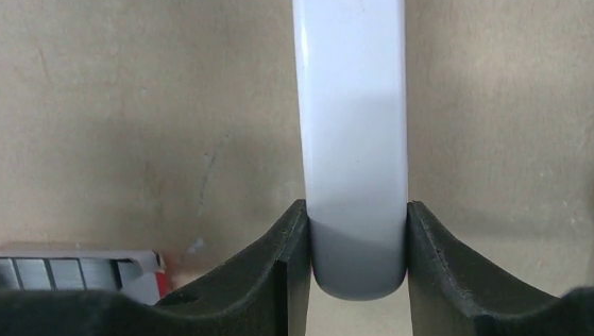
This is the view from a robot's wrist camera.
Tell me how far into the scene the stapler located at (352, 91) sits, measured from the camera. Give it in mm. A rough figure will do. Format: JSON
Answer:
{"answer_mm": 119}
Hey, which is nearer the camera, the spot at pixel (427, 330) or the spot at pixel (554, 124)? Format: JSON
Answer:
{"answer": "spot at pixel (427, 330)"}
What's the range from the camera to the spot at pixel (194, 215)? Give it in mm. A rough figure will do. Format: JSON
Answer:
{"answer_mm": 182}
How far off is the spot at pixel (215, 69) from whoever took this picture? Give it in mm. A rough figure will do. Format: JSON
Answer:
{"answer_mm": 162}
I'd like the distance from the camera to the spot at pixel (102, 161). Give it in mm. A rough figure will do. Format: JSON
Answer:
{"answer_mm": 182}
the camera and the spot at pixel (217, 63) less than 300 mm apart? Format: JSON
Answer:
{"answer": true}
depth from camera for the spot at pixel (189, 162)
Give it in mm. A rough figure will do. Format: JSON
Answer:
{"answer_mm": 175}
